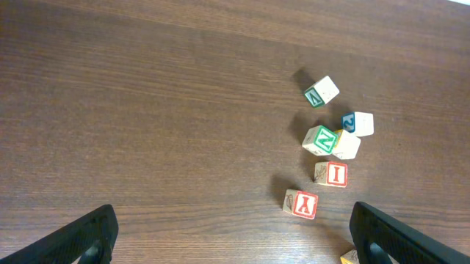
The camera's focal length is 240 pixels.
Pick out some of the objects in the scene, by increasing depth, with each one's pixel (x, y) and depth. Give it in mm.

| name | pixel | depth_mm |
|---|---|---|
| wooden letter block | [298, 203] | 298 |
| wooden letter block | [327, 173] | 314 |
| wooden letter block | [319, 140] | 318 |
| wooden letter block | [347, 145] | 327 |
| wooden letter block | [323, 91] | 333 |
| wooden letter block | [359, 124] | 337 |

